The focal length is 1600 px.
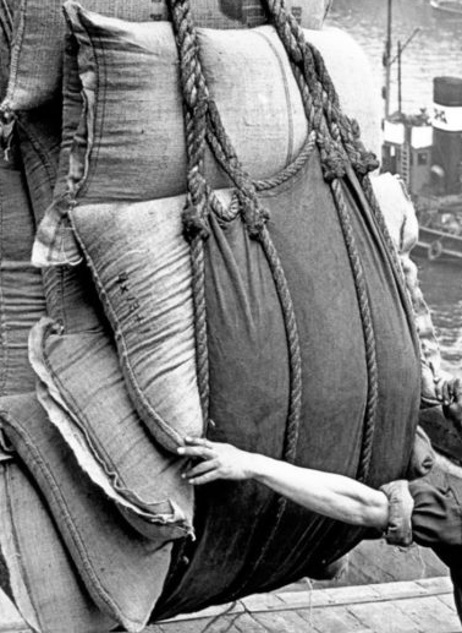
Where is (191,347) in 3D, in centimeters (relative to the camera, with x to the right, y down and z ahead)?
(-8, 6, 337)

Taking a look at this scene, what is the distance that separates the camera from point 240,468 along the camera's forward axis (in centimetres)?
332

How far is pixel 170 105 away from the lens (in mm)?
3489

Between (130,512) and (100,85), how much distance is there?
0.92m

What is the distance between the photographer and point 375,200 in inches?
147

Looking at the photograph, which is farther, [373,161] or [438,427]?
[438,427]

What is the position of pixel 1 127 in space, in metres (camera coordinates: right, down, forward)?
(-0.54, -0.44, 3.75)

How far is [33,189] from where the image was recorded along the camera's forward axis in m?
3.89

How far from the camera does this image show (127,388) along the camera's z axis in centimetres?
344

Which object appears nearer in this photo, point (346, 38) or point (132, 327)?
point (132, 327)

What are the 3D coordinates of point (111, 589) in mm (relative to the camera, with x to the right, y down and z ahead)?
(-261, 596, 3535)

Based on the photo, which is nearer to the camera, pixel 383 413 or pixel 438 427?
pixel 383 413

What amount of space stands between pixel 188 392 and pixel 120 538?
42cm

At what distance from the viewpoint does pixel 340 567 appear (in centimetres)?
397

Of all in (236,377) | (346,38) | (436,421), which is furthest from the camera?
(436,421)

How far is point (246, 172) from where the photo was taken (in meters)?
3.57

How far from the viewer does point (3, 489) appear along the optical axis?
3675mm

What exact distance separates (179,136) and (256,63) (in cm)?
28

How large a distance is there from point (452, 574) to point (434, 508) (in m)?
0.24

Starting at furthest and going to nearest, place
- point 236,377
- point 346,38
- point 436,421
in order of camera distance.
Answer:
1. point 436,421
2. point 346,38
3. point 236,377

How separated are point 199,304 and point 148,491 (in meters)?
0.41

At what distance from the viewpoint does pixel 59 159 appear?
147 inches

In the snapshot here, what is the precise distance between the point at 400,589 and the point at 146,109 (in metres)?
2.02
